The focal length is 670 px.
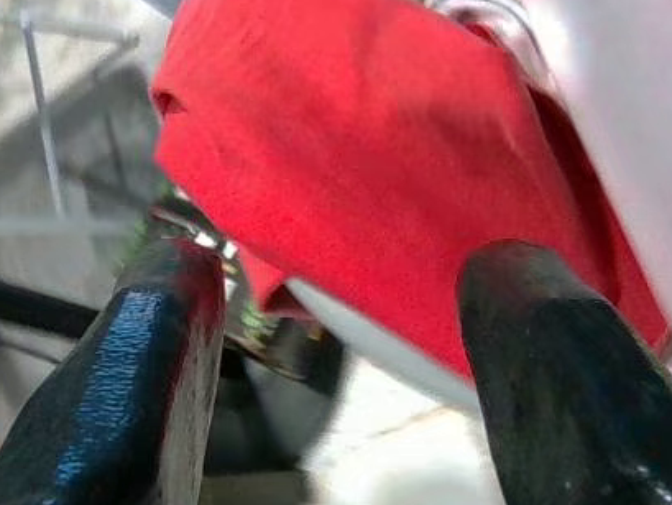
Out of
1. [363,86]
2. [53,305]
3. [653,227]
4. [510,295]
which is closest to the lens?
[510,295]

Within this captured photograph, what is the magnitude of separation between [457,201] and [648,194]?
57 mm

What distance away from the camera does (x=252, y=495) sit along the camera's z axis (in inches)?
36.80

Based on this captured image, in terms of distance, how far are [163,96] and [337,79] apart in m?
0.091

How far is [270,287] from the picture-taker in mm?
258

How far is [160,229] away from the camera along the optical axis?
0.886 metres

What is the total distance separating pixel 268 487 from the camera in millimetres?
925

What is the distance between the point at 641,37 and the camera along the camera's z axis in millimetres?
177

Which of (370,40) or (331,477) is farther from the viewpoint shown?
(331,477)

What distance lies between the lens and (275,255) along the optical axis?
0.778 ft

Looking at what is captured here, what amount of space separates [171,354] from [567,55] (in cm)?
15.6

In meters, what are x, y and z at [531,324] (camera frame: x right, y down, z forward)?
(0.022, 0.008, 0.076)

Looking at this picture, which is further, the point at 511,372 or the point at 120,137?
the point at 120,137

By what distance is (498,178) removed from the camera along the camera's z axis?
20.4cm

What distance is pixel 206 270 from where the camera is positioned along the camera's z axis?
3.57 inches

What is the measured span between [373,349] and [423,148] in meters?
0.070

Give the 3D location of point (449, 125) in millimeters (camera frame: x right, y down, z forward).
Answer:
(35, -40, 210)

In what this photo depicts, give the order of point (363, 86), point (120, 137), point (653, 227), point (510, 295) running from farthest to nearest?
1. point (120, 137)
2. point (363, 86)
3. point (653, 227)
4. point (510, 295)

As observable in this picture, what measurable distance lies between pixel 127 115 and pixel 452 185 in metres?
1.111

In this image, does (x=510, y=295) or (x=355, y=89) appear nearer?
(x=510, y=295)

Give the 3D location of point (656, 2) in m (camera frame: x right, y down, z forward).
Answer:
(0.084, -0.066, 0.177)

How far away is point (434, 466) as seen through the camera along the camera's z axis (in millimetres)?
850

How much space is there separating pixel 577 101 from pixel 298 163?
93mm
